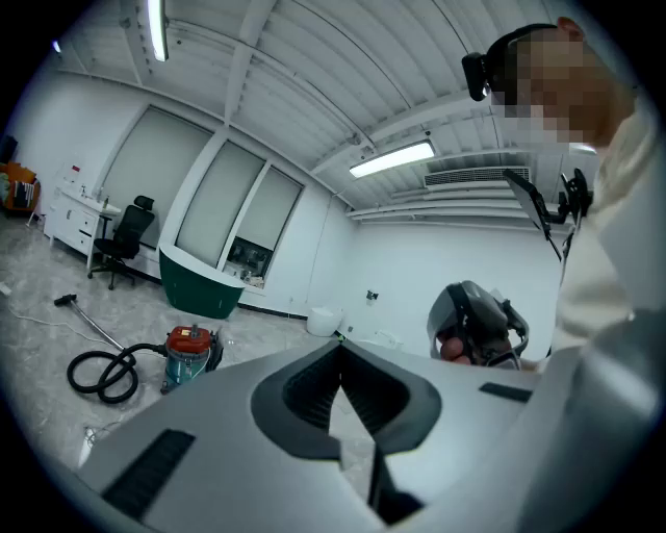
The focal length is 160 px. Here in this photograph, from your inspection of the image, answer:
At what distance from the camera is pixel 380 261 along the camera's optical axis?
2855 millimetres

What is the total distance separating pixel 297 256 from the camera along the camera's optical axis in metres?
2.949

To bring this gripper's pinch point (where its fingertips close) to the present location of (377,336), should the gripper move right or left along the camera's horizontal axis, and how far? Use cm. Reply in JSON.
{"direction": "right", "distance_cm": 56.7}

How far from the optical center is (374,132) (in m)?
1.392

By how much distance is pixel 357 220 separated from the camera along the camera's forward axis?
3.632m

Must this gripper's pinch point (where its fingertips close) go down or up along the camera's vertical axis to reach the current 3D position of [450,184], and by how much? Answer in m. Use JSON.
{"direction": "up", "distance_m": 1.071}

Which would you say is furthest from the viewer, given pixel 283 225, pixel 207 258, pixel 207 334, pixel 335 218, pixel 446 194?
pixel 335 218

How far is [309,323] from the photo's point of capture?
2.713 metres

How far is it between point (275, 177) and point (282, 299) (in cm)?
230.5

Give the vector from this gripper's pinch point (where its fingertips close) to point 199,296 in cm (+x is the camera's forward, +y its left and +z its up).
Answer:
(143.6, 167.9, -30.8)

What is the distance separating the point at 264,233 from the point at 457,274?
315.4 centimetres

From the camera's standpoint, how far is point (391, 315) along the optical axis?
234.7 cm

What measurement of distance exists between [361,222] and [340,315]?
2.128 meters

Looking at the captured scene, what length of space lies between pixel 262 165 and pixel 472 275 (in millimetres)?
3724

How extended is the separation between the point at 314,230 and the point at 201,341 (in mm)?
2649

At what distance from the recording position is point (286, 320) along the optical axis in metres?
2.855

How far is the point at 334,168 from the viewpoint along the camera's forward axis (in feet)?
8.236

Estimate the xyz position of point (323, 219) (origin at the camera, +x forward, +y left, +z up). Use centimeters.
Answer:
(314.5, 27.7, 97.3)

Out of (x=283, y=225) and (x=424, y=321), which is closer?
(x=424, y=321)

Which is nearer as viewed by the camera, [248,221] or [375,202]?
[248,221]

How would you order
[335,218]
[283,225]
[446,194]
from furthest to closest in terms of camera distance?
[335,218] > [283,225] > [446,194]

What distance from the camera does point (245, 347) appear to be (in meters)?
1.514

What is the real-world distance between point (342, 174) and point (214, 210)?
2.281 metres

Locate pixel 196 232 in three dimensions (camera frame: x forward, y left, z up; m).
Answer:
(2.012, 2.257, 0.545)

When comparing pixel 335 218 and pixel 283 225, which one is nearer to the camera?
pixel 283 225

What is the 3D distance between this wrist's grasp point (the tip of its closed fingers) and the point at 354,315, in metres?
2.876

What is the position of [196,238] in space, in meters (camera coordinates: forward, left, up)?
(2.028, 2.264, 0.446)
